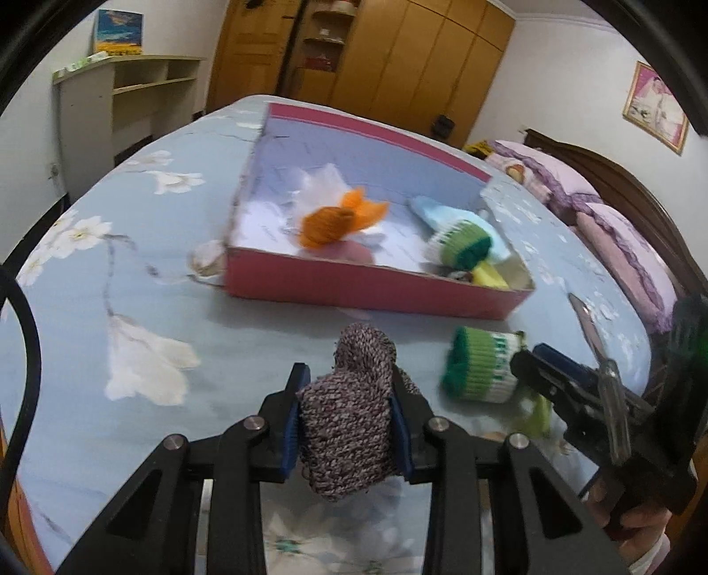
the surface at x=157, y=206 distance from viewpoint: 19.8 centimeters
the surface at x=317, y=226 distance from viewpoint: 17.9 centimeters
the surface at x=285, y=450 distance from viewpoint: 6.8 centimeters
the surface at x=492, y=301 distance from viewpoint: 21.8 centimeters
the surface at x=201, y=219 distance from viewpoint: 20.4 centimeters
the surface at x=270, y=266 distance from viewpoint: 15.6 centimeters
